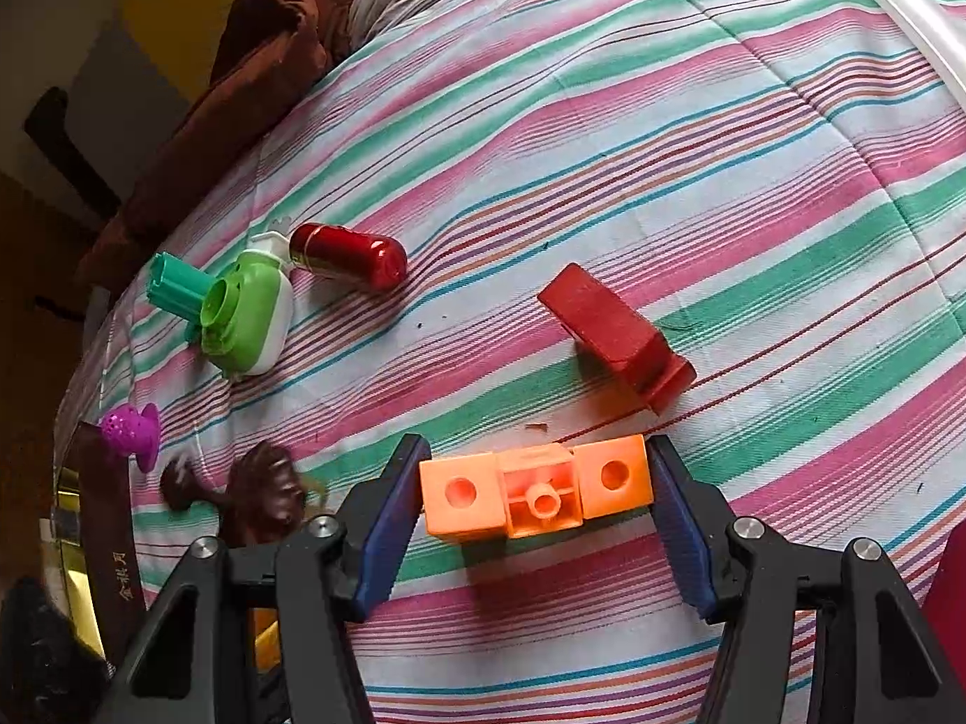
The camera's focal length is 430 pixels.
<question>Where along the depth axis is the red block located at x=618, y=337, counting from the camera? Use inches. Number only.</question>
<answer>4.3</answer>
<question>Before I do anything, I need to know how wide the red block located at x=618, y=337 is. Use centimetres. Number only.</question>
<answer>1.6</answer>
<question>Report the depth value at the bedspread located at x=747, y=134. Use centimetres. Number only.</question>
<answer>14.6</answer>
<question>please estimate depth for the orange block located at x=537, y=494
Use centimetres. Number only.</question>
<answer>9.8</answer>
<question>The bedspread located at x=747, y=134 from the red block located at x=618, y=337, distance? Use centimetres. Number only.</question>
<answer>11.1</answer>
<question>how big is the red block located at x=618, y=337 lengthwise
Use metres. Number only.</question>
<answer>0.047</answer>
